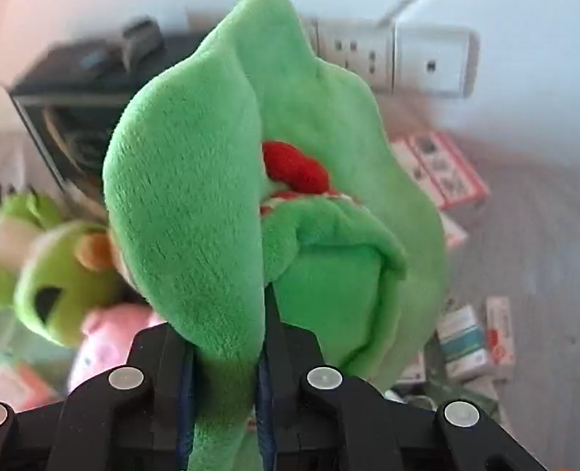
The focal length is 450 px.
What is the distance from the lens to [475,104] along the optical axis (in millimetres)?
441

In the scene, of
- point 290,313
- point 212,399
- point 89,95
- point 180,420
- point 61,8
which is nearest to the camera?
point 180,420

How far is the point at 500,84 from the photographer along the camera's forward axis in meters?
0.416

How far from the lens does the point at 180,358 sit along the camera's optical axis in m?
0.085

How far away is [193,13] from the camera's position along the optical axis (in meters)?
0.418

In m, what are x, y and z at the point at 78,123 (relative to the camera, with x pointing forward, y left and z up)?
(0.392, 0.206, 0.106)

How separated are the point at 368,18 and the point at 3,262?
1.410 feet

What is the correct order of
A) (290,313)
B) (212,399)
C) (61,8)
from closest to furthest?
1. (212,399)
2. (290,313)
3. (61,8)

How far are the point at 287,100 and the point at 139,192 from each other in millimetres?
62

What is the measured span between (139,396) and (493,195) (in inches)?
19.31

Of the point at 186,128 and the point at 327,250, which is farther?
the point at 327,250

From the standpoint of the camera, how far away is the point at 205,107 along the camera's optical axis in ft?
0.266

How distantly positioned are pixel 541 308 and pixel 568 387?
86 mm

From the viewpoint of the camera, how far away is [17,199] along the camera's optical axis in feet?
1.409

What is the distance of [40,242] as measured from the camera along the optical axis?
1.203 ft

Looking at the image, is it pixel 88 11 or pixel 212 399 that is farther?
pixel 88 11

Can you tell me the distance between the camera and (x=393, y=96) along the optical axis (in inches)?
17.77

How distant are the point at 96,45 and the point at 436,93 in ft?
1.262

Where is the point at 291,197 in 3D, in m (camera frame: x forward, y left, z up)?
(0.119, 0.000, 0.010)

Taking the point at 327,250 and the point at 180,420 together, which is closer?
the point at 180,420

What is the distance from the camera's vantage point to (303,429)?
0.074m

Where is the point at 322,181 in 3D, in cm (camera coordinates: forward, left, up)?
(12.7, -0.9, 1.5)
